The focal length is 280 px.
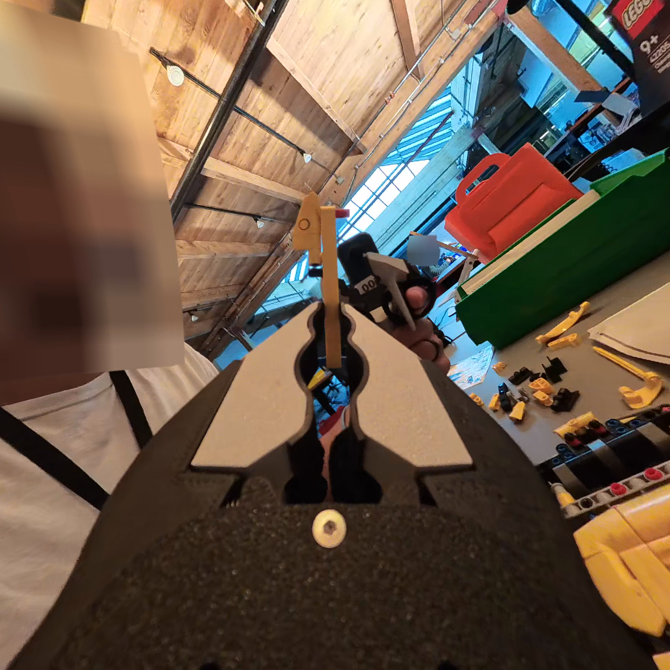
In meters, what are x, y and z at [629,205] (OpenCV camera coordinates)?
(0.354, -0.155, 0.338)

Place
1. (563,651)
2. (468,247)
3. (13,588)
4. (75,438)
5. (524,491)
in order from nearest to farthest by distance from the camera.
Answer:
(563,651), (524,491), (13,588), (75,438), (468,247)

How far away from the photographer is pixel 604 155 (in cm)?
76.3

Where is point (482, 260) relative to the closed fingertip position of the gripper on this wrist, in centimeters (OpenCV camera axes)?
(50.5, -24.1, 81.1)

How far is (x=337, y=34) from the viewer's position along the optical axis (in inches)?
120.06

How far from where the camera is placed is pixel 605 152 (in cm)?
75.8

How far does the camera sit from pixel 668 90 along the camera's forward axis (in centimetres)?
30.2

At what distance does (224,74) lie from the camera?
257.4cm

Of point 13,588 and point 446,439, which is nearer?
point 446,439

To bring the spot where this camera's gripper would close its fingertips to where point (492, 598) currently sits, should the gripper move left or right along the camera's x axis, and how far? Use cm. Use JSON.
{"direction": "right", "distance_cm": 2.4}

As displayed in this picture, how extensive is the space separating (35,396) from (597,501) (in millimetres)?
444

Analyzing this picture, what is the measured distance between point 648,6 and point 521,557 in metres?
0.50

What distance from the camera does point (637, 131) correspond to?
0.71m

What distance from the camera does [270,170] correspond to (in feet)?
13.29

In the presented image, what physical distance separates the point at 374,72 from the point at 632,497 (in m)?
5.31

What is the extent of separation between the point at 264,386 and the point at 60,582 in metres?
0.29

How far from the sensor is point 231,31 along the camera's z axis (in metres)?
2.35

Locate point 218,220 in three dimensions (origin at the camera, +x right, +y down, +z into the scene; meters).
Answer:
(-1.718, -1.697, 4.162)

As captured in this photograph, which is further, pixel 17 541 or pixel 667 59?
pixel 667 59

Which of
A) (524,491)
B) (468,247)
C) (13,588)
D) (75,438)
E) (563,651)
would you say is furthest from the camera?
(468,247)

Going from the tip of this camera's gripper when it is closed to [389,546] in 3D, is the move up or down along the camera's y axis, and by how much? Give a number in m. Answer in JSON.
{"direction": "down", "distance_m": 0.051}

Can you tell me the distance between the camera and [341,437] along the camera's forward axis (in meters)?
0.33

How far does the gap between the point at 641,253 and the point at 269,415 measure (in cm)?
50.1

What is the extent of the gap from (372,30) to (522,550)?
490.4cm

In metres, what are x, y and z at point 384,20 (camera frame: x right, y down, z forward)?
(0.588, -3.716, 3.324)

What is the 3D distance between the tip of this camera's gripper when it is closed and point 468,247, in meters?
1.03

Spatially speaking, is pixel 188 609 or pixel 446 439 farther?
pixel 446 439
